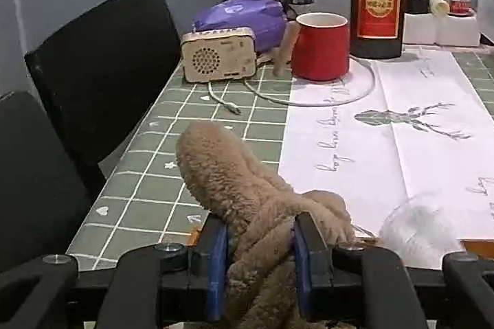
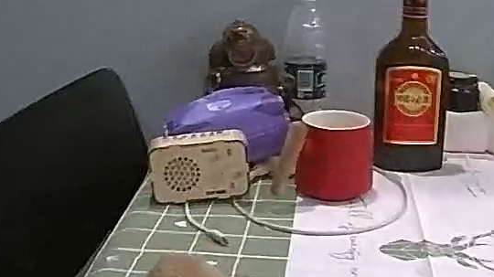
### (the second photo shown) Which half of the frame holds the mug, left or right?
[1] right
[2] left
[1]

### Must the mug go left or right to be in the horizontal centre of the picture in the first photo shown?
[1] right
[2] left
[2]

